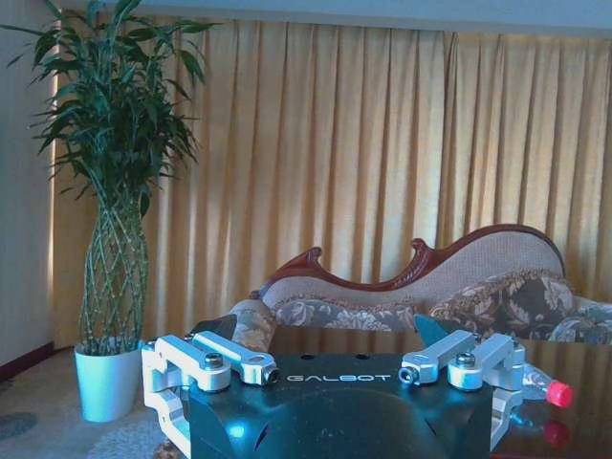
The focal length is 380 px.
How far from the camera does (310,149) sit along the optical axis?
8.398 feet

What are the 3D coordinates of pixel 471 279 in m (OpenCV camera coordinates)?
(0.855, 0.240, 1.968)

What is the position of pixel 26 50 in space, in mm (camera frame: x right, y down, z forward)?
(-1697, -1104, 2251)

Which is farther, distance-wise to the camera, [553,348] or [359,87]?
[359,87]

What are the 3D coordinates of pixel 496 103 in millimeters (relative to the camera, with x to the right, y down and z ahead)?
(1290, -892, 2572)

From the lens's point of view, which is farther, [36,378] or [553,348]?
[36,378]

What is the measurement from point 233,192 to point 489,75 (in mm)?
1921

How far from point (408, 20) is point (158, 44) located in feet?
5.019

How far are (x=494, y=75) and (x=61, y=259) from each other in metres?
3.223

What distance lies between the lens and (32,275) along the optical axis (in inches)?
94.58

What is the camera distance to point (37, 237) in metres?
2.430

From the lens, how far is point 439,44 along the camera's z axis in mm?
2507

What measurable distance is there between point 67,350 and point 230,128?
1919 millimetres

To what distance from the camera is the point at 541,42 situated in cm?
255.2

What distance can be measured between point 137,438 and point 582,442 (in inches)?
72.01

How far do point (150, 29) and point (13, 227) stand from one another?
1.433m

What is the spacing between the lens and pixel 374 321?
179.2 centimetres

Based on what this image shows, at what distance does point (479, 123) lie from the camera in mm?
2580

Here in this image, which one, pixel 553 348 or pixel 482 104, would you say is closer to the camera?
pixel 553 348

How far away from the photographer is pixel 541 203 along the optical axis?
258.6 cm

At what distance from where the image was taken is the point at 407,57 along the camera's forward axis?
2.529 metres
